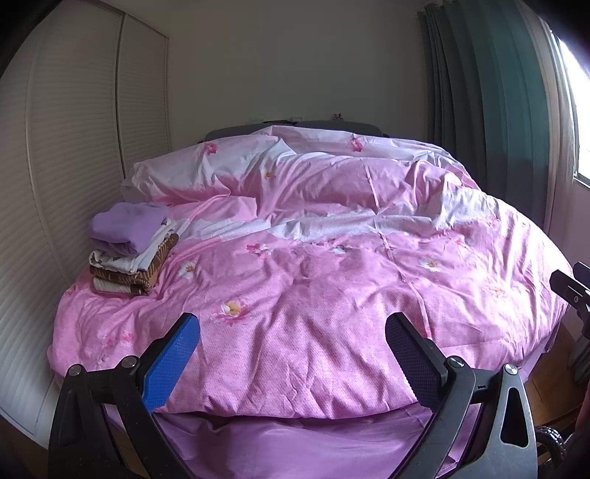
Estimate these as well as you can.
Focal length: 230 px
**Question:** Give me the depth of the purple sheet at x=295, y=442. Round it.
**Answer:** roughly 23 centimetres

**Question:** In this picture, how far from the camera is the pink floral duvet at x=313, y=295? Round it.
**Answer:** roughly 41 centimetres

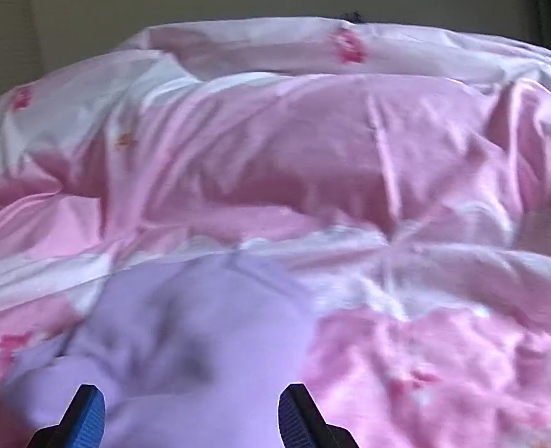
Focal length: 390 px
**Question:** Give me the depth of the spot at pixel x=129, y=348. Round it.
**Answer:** roughly 22 centimetres

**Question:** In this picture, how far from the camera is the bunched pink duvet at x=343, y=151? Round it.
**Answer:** roughly 42 centimetres

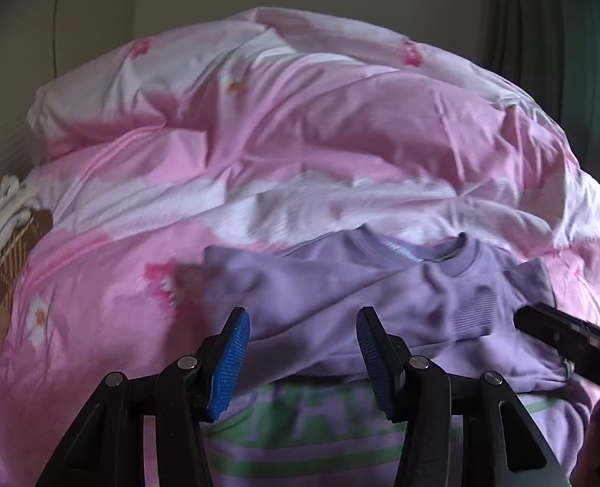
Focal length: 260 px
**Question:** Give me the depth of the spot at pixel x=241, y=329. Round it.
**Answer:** roughly 10 centimetres

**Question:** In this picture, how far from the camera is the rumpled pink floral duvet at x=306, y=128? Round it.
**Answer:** roughly 39 centimetres

